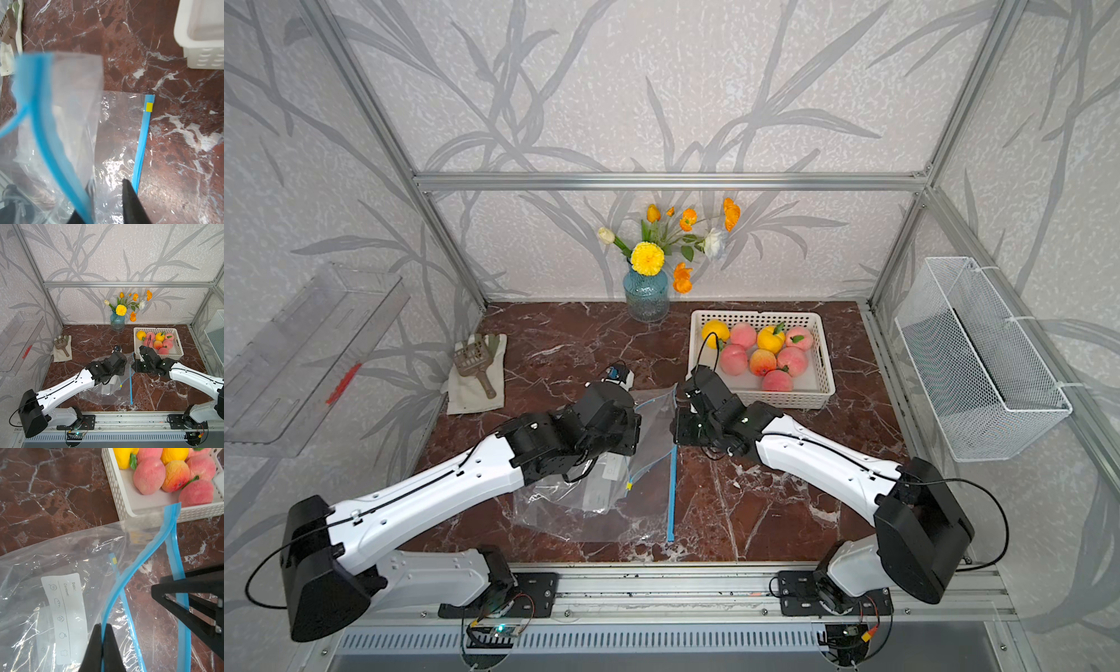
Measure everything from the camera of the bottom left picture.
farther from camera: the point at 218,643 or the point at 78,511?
the point at 78,511
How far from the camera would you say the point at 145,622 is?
about 278 mm
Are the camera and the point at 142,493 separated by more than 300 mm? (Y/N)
Y
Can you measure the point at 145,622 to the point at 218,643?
about 183 mm
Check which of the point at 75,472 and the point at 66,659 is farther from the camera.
the point at 75,472
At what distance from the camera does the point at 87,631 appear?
about 245 mm
